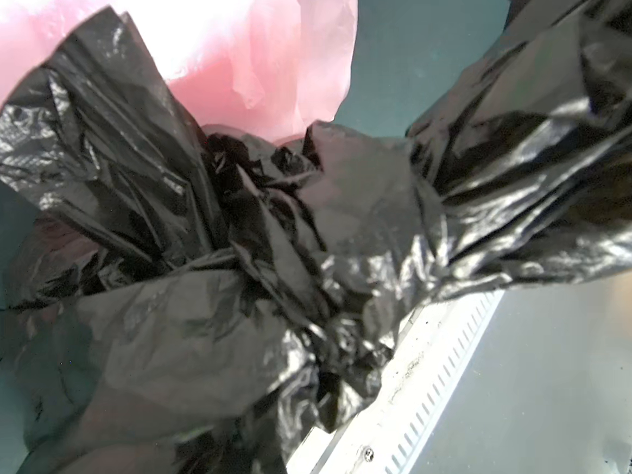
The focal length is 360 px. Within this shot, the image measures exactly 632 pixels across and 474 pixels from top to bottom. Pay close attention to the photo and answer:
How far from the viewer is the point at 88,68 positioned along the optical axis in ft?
0.265

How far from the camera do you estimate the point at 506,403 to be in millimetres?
450

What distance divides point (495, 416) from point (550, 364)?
12.6 centimetres

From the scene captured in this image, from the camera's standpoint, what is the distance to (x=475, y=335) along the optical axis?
42.6 centimetres

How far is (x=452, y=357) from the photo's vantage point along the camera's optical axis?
40.0 centimetres

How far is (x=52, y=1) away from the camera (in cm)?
9.9

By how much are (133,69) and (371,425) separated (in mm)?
321

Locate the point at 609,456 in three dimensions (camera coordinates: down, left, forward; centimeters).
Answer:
(28.4, -39.5, 58.6)

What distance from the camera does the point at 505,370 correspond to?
1.487 feet

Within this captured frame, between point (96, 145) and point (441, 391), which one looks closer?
point (96, 145)

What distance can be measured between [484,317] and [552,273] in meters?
0.358

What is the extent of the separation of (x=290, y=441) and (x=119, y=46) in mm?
100

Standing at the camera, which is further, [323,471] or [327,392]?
[323,471]

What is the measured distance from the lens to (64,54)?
7.8cm

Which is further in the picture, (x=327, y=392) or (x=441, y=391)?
(x=441, y=391)

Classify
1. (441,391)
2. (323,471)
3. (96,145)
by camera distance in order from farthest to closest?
1. (441,391)
2. (323,471)
3. (96,145)

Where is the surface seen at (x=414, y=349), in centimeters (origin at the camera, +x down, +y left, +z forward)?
(9.9, -8.8, 36.7)

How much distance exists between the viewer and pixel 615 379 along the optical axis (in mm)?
620

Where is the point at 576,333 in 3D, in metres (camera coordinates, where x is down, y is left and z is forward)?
(0.120, -0.339, 0.559)

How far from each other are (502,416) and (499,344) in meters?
0.072

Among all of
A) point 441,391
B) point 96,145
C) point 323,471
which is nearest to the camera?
point 96,145

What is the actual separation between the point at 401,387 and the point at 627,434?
19.01 inches

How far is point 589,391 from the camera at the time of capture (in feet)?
1.858
